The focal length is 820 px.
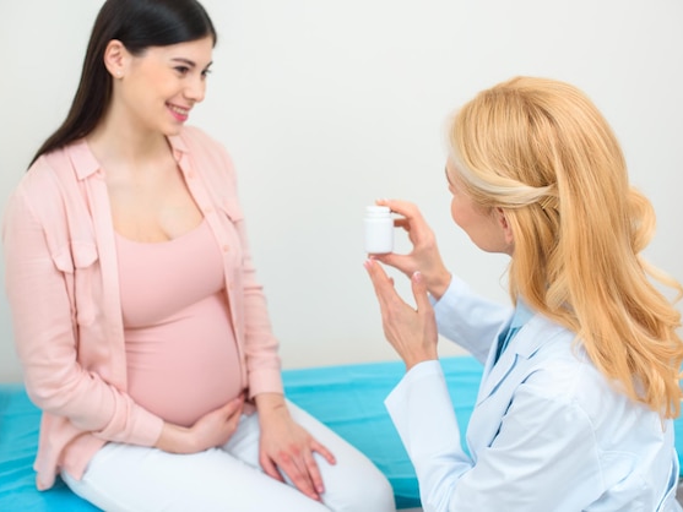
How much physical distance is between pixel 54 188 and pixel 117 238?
0.48 feet

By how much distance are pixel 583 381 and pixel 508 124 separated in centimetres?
39

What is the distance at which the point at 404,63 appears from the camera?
2.36 metres

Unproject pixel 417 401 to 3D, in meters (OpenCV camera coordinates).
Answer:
(0.13, 0.24, 1.37)

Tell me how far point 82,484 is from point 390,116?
1332 mm

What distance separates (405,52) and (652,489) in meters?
1.50

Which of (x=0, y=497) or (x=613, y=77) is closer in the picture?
(x=0, y=497)

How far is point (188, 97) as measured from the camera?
158 cm

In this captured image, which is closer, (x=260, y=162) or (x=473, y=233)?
(x=473, y=233)

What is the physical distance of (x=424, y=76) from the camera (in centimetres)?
239

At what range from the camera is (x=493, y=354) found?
4.73 feet

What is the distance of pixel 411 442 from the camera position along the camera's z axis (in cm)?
136

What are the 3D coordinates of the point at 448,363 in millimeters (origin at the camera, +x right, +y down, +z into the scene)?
(312, 314, 2390)

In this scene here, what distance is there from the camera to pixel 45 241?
4.91 ft

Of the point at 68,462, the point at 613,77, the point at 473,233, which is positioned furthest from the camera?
the point at 613,77

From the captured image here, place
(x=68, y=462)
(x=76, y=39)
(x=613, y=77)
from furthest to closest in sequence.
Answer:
(x=613, y=77)
(x=76, y=39)
(x=68, y=462)

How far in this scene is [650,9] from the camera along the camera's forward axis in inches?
98.6

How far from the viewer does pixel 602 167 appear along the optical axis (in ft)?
3.84

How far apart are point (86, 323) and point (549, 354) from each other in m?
0.86

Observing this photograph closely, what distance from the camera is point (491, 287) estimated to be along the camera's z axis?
2.66 meters

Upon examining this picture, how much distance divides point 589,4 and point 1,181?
5.75 feet

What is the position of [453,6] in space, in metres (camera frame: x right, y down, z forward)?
(0.32, -0.72, 2.37)

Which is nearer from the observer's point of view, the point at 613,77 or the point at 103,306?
the point at 103,306
